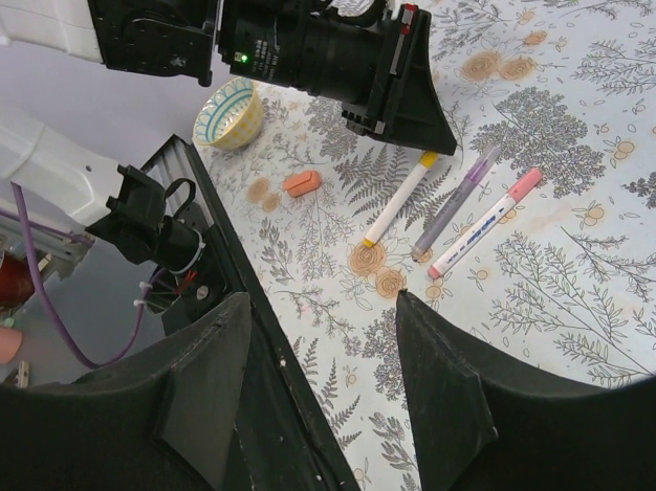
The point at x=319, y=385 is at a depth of 36.7 centimeters.
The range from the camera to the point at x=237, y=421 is 39.9 centimeters.
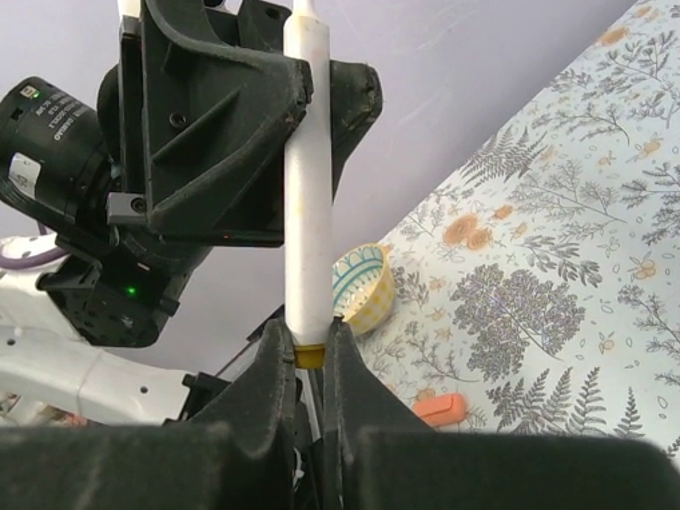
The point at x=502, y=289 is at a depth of 49.4 centimeters.
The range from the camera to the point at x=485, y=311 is 49.0 centimeters.
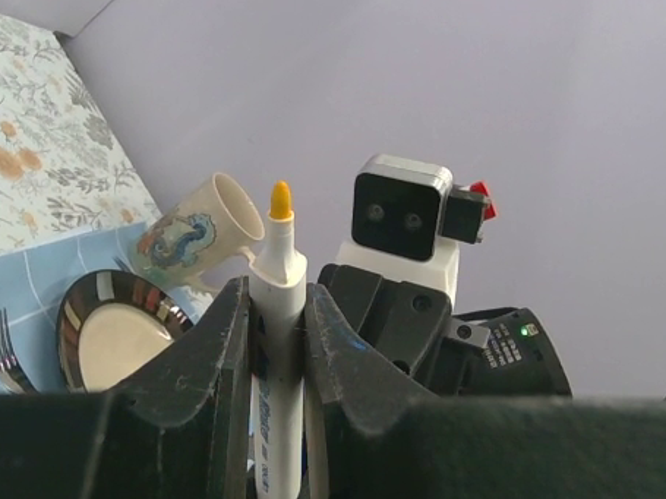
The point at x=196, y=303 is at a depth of 73.4 centimeters.
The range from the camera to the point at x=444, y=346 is 25.6 centimeters.
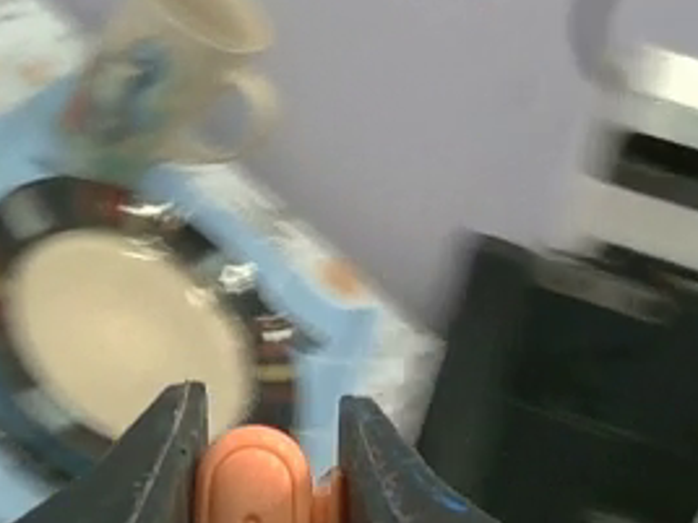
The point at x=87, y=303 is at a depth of 56.7 centimeters.
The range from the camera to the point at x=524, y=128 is 79.3 centimeters.
